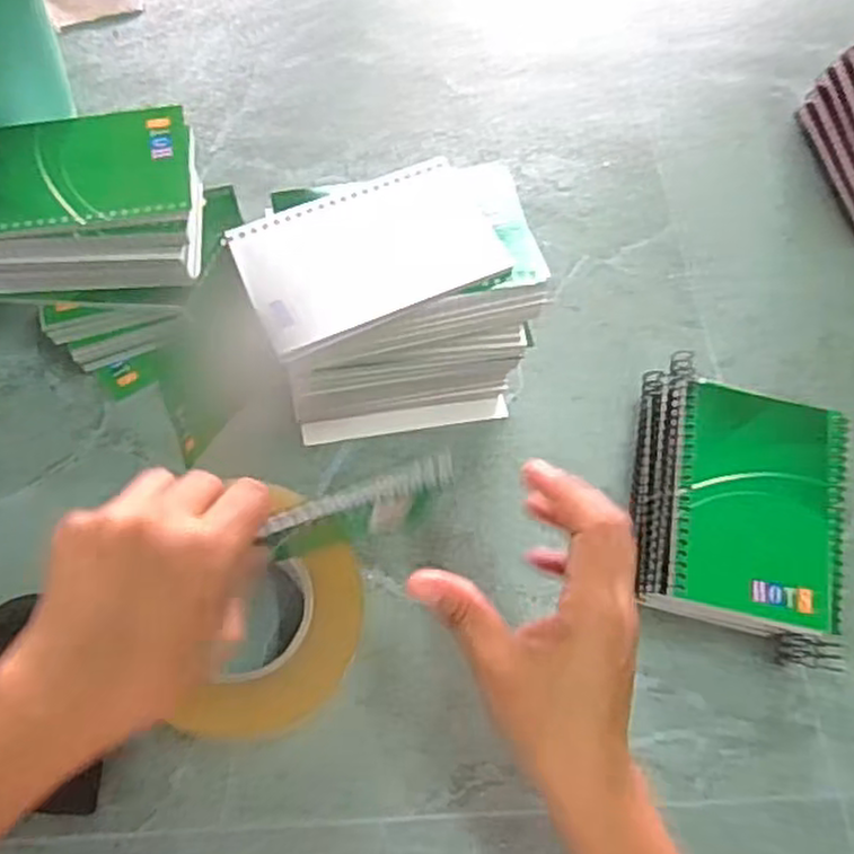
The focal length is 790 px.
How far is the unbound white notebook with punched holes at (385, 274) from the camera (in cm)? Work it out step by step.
Opposite edges: (249, 304), (476, 205)
Real size ≈ 12.6 cm
Apparent size = √((476 − 249)² + (304 − 205)²) = 248 px
Depth = focal length × real size ÷ apparent size = 790 × 12.6 ÷ 248 = 40.1 cm
